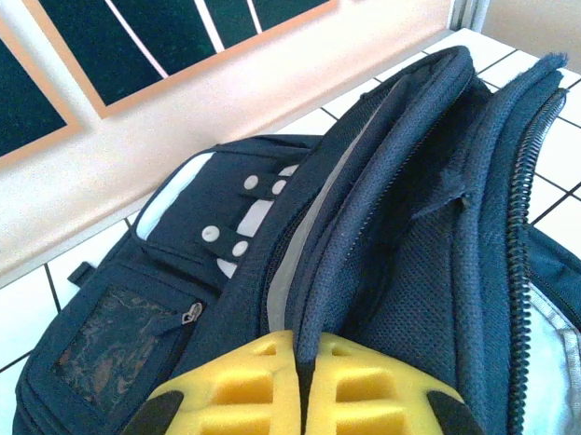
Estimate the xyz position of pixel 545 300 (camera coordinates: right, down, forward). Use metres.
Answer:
(0.196, 0.064, 0.282)

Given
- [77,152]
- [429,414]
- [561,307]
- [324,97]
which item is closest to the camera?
[429,414]

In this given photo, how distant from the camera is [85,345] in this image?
305mm

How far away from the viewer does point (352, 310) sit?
0.300ft

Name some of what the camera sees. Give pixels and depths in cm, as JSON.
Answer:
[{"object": "student bag", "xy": [413, 226], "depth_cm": 9.1}]

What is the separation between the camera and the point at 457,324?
75mm

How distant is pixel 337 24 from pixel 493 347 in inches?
20.35

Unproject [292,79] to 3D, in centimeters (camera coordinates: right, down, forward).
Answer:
(0.2, -19.4, 51.7)

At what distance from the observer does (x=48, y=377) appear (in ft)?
0.963

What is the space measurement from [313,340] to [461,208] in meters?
0.045

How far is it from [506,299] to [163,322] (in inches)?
10.91

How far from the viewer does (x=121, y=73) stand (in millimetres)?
385

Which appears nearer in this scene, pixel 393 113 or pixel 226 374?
pixel 226 374

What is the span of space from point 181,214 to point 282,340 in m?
0.293

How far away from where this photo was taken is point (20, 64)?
13.04 inches

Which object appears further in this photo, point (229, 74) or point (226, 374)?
point (229, 74)

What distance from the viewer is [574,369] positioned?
0.264 metres

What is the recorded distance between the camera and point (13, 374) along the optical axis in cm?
34.5
